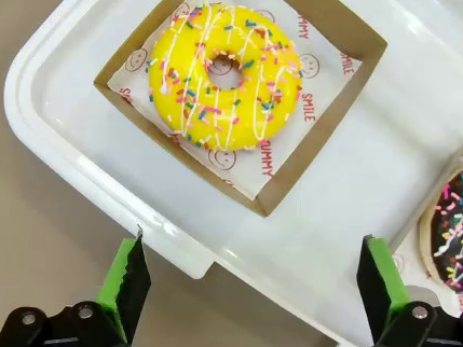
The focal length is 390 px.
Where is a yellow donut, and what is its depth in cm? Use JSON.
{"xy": [218, 119], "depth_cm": 21.7}
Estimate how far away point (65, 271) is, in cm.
22.9
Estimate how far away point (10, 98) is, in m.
0.215
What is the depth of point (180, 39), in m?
0.220
